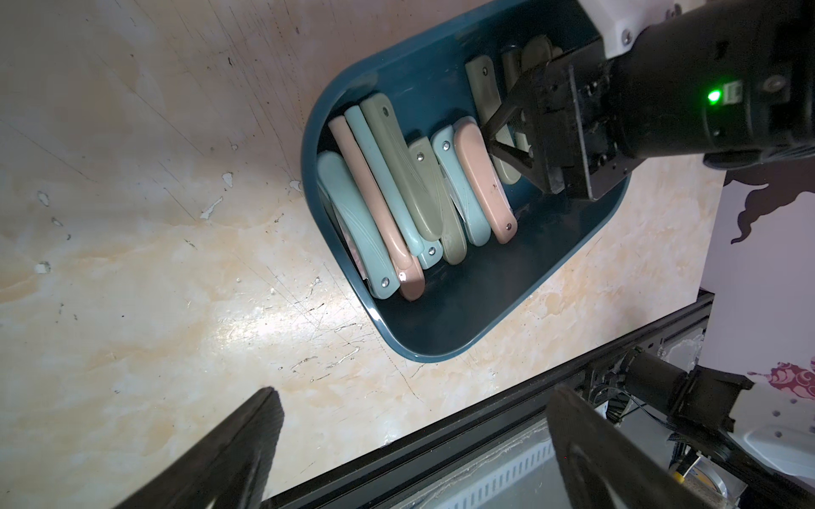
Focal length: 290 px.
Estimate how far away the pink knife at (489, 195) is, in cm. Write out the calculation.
Physical size ≈ 9.9 cm
Edges: (459, 119), (508, 241)
Size in the image = √((508 - 459)² + (241 - 119)²) = 131 px
Distance from the camera = focal length · physical size / size in the image = 290 · 9.9 / 131 = 21.9 cm
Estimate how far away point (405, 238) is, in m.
0.183
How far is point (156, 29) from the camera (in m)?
0.135
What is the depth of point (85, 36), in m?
0.125
